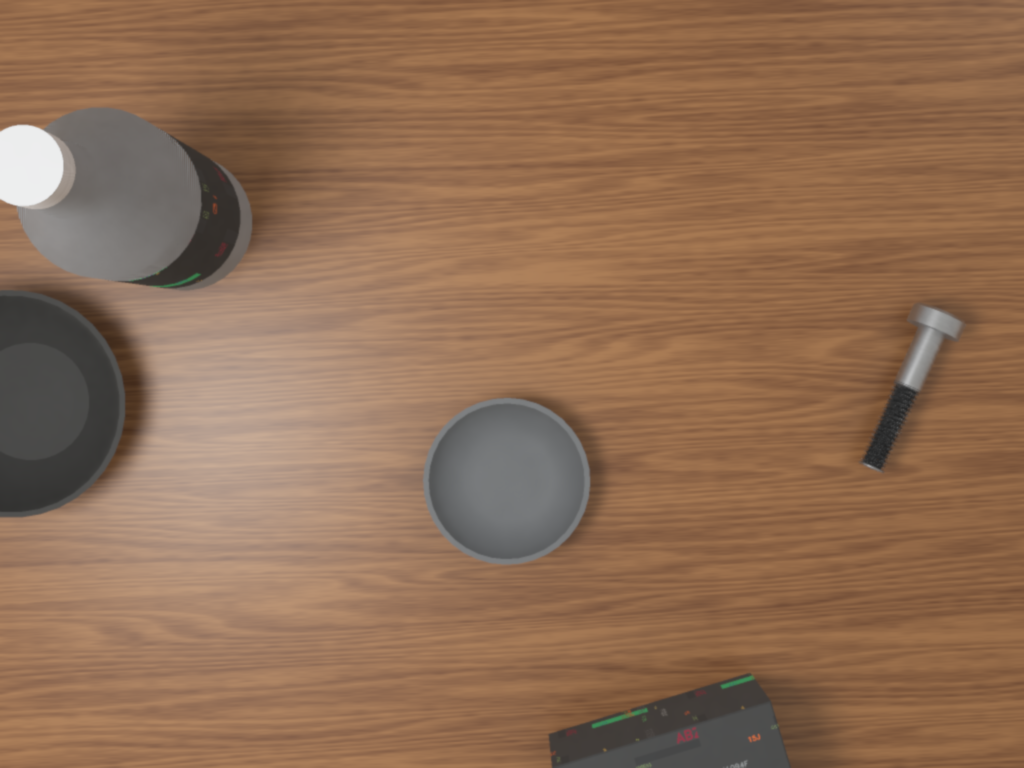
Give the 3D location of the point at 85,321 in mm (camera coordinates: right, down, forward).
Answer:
(-229, -34, 868)

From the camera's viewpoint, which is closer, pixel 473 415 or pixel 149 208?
pixel 149 208

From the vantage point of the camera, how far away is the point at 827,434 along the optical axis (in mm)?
910

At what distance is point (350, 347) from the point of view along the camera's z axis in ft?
2.979

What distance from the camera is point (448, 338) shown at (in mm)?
908

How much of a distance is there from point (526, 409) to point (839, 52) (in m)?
0.265

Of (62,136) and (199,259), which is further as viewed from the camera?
(199,259)

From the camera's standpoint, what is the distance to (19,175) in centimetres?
60.5

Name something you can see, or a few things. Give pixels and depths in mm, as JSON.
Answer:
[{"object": "bolt", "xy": [911, 377], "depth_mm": 886}, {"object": "bowl", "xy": [506, 481], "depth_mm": 906}]

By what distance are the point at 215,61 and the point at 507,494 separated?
29.2cm

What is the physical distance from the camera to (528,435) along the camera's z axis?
90.5 cm

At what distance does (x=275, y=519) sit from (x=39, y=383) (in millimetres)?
152

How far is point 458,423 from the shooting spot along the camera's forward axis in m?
0.891

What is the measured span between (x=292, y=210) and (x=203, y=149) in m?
0.060

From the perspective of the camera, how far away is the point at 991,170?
0.906m

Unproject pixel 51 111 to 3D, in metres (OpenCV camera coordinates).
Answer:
(-0.257, -0.152, 0.904)

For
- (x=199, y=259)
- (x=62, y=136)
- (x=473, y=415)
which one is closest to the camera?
(x=62, y=136)

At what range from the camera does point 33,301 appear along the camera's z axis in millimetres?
876
